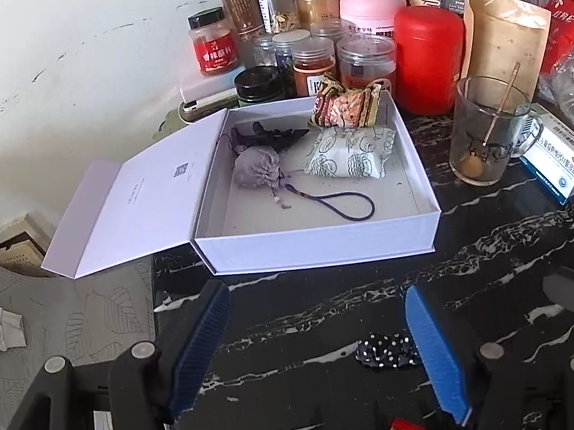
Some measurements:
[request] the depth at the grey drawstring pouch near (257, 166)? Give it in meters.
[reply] 0.379 m
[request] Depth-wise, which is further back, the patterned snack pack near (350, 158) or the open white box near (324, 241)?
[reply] the patterned snack pack
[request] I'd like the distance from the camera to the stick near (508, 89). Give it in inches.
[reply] 12.7 in
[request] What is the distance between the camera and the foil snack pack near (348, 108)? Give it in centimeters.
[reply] 37.9 cm
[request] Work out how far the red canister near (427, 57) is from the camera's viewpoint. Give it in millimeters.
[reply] 404 mm
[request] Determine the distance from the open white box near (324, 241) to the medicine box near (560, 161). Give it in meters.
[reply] 0.300 m
